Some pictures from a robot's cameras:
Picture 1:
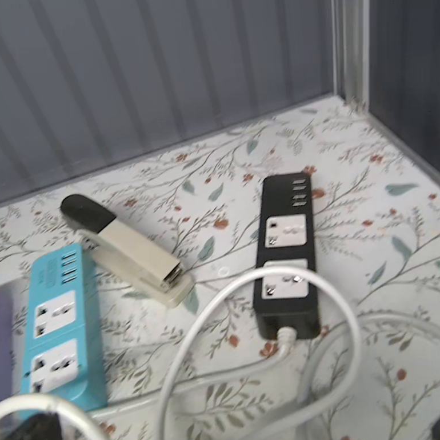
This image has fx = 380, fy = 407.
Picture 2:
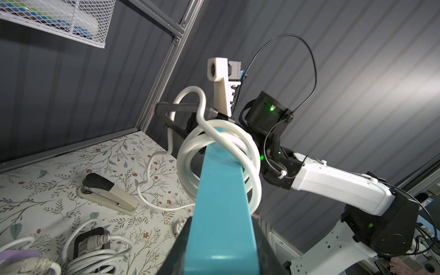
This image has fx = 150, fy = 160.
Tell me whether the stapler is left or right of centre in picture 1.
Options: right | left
left
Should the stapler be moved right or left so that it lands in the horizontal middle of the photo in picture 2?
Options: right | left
right
